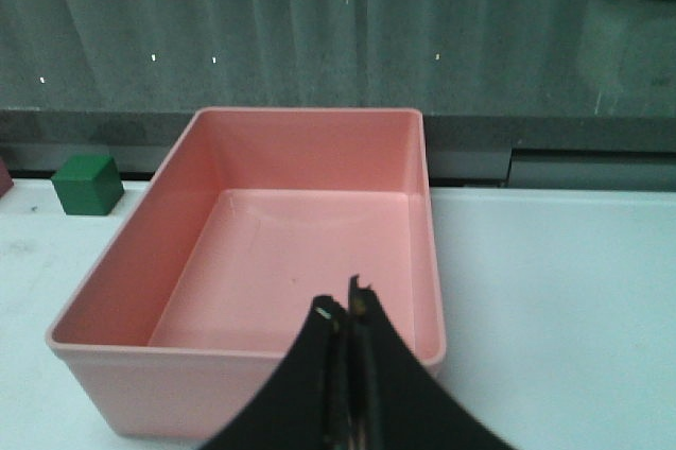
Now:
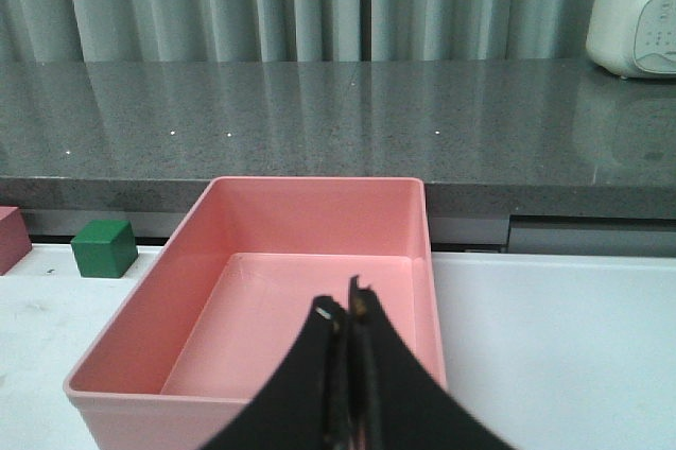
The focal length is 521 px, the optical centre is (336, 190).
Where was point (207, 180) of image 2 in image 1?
[192, 112]
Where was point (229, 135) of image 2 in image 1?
[215, 60]
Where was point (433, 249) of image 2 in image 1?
[431, 185]
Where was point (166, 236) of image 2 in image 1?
[151, 171]
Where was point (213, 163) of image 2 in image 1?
[198, 93]
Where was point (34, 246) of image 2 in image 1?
[15, 182]
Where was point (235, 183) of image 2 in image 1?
[221, 115]
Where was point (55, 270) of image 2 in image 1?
[38, 207]
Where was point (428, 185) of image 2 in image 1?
[427, 117]
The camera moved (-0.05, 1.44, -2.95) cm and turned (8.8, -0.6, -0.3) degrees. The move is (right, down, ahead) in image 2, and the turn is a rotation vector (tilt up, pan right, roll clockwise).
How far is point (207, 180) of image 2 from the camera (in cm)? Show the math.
Match in image 1: (192, 112)
Lens distortion: small
Corrected for the turn = (192, 112) rotated by (-8.8, 0.6, 0.3) degrees = (200, 192)
Parallax in y = 192 - 180 = 12 px
Pixels from centre = 192 - 190 = 2 px
Depth = (focal length * move down - pixels from centre * move ahead) / parallax = (521 * 1.44 - 2 * (-2.95)) / 12 = (750.24 - (-5.9)) / 12 = 756.14 / 12 = 63.0 cm
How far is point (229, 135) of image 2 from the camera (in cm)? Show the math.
Match in image 1: (215, 60)
Lens distortion: small
Corrected for the turn = (215, 60) rotated by (-8.8, 0.6, 0.3) degrees = (224, 142)
Parallax in y = 142 - 135 = 7 px, too small to triangulate
Depth ~ 76.2 cm
